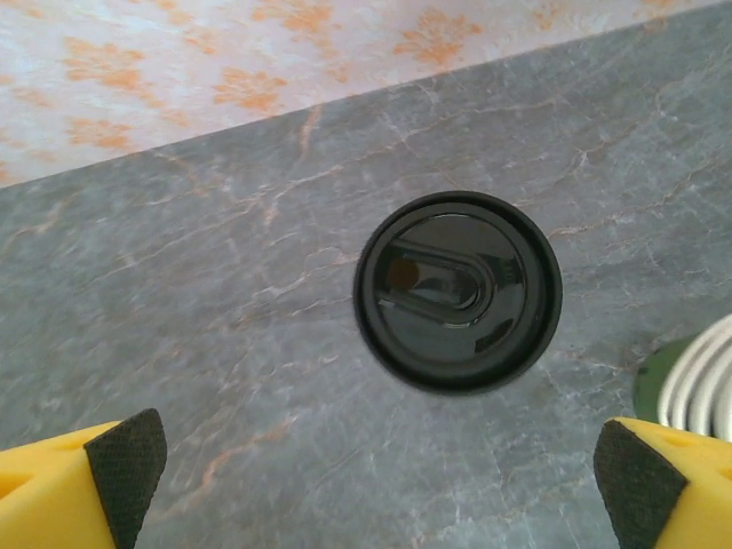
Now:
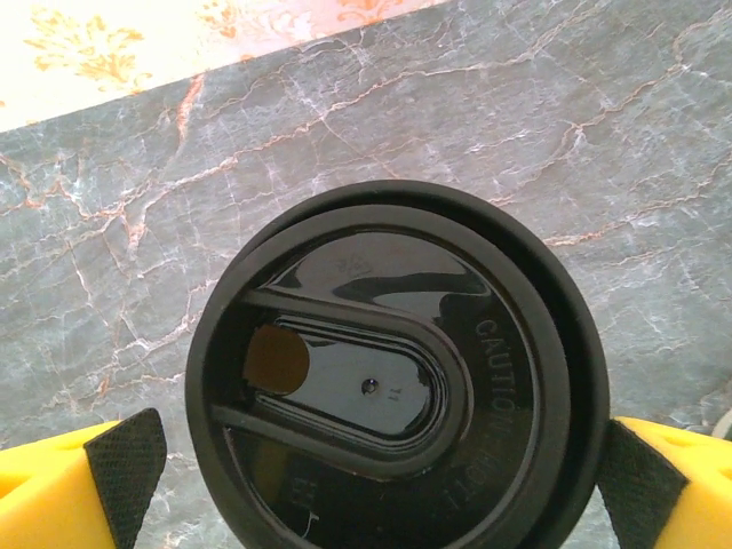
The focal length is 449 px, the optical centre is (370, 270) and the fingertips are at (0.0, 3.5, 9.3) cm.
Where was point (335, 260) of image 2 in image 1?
[433, 228]
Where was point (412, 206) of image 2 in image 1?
[474, 204]
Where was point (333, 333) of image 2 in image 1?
[431, 261]
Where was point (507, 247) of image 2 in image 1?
[522, 231]
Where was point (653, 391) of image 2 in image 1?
[621, 333]
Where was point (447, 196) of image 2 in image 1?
[491, 200]
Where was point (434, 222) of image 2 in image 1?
[484, 213]
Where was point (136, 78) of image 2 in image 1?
[274, 108]
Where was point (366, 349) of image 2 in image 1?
[447, 269]
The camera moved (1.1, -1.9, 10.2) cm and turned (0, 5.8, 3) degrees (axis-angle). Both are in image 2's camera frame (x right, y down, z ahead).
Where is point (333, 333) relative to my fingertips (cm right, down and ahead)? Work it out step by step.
Same point in image 1: (431, 261)
Lens distortion: small
With the camera's turn undone = (431, 261) rotated by (0, -5.8, -3) degrees = (385, 259)
Shift in y = 259 - 333 = -74 px
Pixels from centre = 259 - 270 = -11 px
Depth = (focal length * move down - pixels from centre * move ahead) / shift = (449 * (-1.9) - (-11) * 10.2) / (-74) = (-853.1 - (-112.2)) / (-74) = -740.9 / (-74) = 10.0 cm
Right of the camera = (x - centre x) * depth / focal length = (333 - 370) * 10.0 / 449 = -0.8 cm
Down from the camera = (y - centre y) * depth / focal length = (333 - 270) * 10.0 / 449 = 1.4 cm
Offset = (right, down, depth) - fingertips = (-0.8, 1.4, 10.0) - (0.0, 3.5, 9.3) = (-0.8, -2.1, 0.7) cm
Between the fingers? no
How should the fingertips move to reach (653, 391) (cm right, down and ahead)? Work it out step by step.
Same point in image 1: (621, 333)
Lens distortion: small
With the camera's turn undone = (621, 333) rotated by (0, -5.8, -3) degrees = (567, 318)
Shift in x = 567 - 653 = -86 px
Pixels from centre = 567 - 370 = 197 px
Depth = (focal length * move right - pixels from centre * move ahead) / shift = (449 * 1.1 - 197 * 10.2) / (-86) = (493.9 - 2009.4) / (-86) = -1515.5 / (-86) = 17.6 cm
Right of the camera = (x - centre x) * depth / focal length = (653 - 370) * 17.6 / 449 = 11.1 cm
Down from the camera = (y - centre y) * depth / focal length = (391 - 270) * 17.6 / 449 = 4.7 cm
Offset = (right, down, depth) - fingertips = (11.1, 4.7, 17.6) - (0.0, 3.5, 9.3) = (11.1, 1.2, 8.3) cm
Between the fingers? no
